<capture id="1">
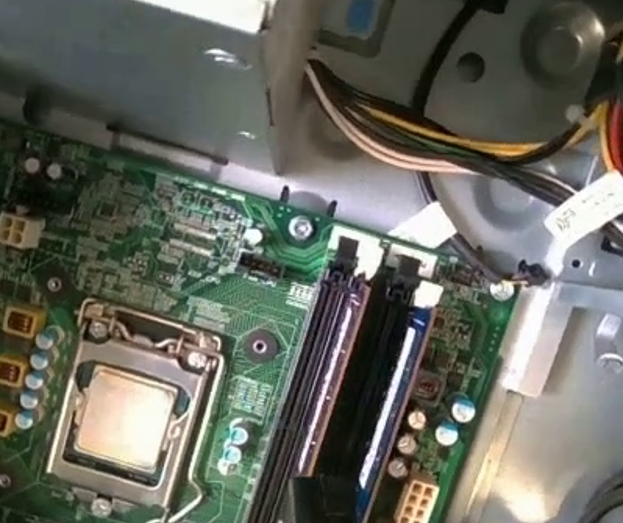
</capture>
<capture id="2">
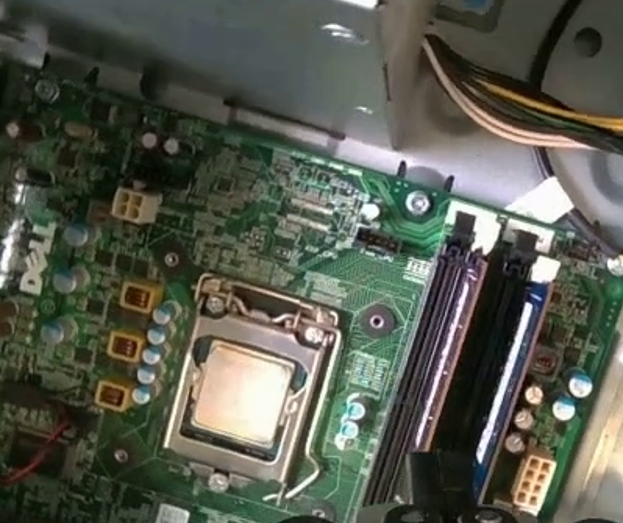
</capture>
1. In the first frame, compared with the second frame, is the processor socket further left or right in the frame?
left
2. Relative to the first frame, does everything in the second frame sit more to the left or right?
right
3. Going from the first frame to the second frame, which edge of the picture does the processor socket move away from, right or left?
left
